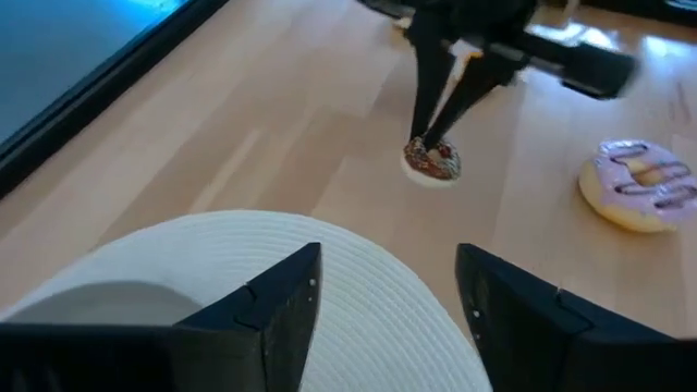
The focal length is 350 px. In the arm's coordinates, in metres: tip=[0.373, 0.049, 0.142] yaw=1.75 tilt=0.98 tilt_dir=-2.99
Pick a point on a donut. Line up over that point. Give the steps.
Donut: pixel (432, 161)
Going straight down, the gripper lands at: (358, 358)
Gap right in the picture ≈ 0.051 m
Gap up in the picture ≈ 0.119 m
Picture right, in the arm's axes = (cos(yaw), sin(yaw)) = (cos(1.75), sin(1.75)) = (-0.178, 0.984)
Picture up, in the arm's axes = (-sin(yaw), cos(yaw)) = (-0.984, -0.178)
Move = gap right * picture right + gap up * picture up = 0.051 * (-0.178, 0.984) + 0.119 * (-0.984, -0.178) = (-0.126, 0.029) m
Goal = tip + move = (0.373, 0.049) + (-0.126, 0.029) = (0.247, 0.078) m
Length of the move = sqrt((-0.126)^2 + 0.029^2) = 0.129 m
Lined up already (within 0.02 m)? 0.129 >= 0.02, so no
